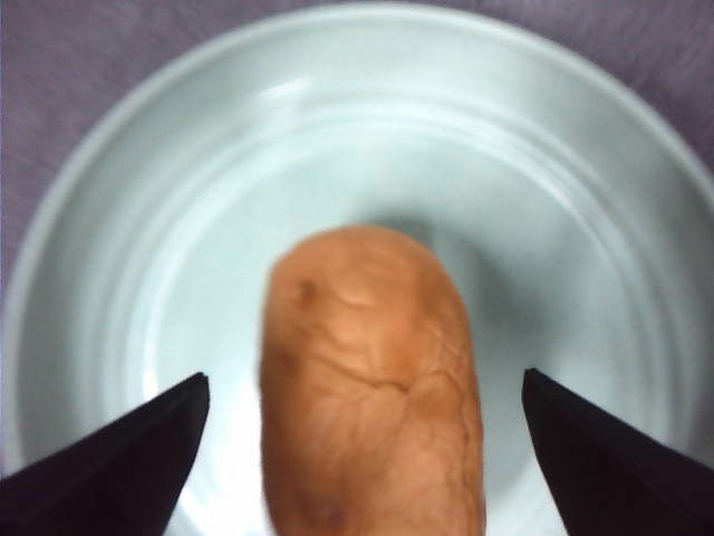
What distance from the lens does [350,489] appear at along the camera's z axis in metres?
0.098

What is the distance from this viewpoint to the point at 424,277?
112mm

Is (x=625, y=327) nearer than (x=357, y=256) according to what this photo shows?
No

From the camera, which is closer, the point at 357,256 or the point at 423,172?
the point at 357,256

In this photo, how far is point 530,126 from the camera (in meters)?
0.132

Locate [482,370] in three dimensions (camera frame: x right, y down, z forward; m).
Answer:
(0.033, 0.029, 0.142)

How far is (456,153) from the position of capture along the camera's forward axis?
0.141 meters

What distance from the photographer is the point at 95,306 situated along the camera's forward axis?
0.149 metres

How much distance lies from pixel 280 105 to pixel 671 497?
125 millimetres

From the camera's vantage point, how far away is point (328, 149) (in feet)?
0.477

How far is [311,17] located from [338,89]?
0.062ft

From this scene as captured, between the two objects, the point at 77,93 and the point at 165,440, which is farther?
the point at 77,93

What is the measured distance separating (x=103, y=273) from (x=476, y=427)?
0.114 m

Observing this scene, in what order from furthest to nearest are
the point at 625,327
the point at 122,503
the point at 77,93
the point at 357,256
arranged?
the point at 77,93 > the point at 625,327 > the point at 357,256 > the point at 122,503

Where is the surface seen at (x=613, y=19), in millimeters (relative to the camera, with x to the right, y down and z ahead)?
(70, -70, 144)

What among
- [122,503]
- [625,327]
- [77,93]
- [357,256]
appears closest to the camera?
[122,503]

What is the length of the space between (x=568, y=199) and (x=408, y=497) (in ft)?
0.283

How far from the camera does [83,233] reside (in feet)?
0.472

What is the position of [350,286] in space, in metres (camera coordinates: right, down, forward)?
(-0.003, 0.004, 0.106)

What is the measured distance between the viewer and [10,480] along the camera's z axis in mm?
76

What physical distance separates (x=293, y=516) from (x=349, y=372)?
0.031 meters

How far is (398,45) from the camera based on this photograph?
0.430 ft
